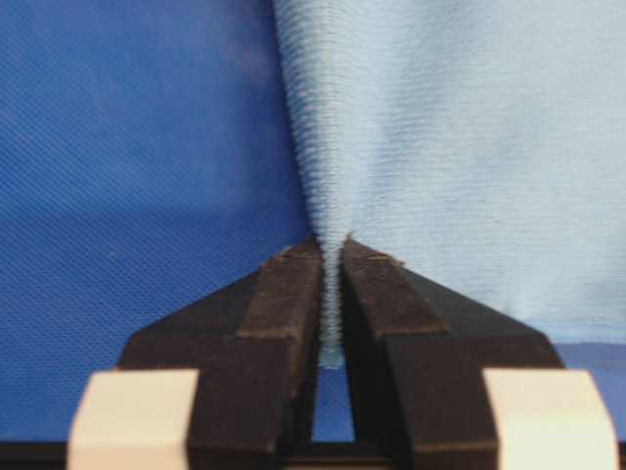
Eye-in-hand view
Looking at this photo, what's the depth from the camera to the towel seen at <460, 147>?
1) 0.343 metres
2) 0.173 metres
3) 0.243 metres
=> 2) 0.173 metres
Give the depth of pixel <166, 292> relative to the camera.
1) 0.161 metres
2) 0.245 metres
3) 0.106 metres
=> 1) 0.161 metres
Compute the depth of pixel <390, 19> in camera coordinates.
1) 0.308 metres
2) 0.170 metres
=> 2) 0.170 metres
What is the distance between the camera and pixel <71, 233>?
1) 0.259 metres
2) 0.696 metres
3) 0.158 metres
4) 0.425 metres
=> 3) 0.158 metres
